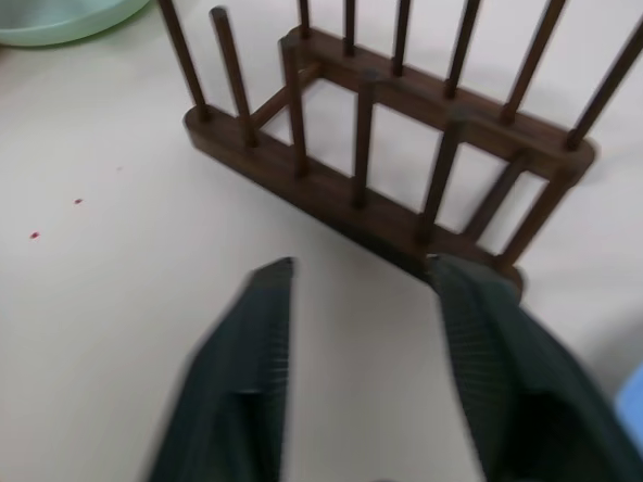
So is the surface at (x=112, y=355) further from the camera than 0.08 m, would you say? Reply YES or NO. YES.
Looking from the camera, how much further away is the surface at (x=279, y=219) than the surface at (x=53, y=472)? ~0.054 m.
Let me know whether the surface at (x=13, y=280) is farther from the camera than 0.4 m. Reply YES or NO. NO.
